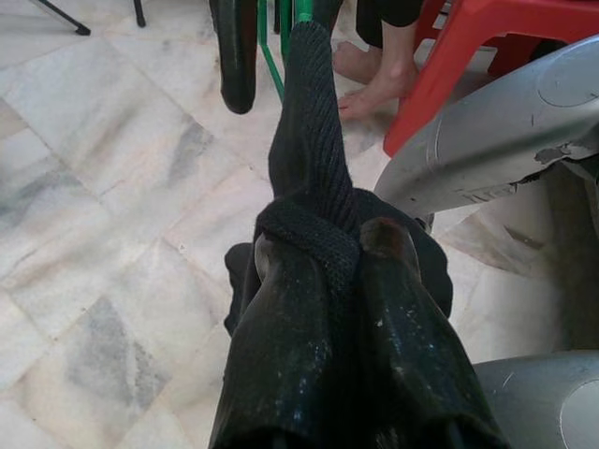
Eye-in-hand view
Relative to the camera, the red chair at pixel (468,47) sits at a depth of 69.7 centimeters.
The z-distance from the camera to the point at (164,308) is 79.9 centimeters.
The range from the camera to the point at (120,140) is 93.8 centimeters.
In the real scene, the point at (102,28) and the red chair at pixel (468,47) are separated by 98.6 centimeters, point to point.
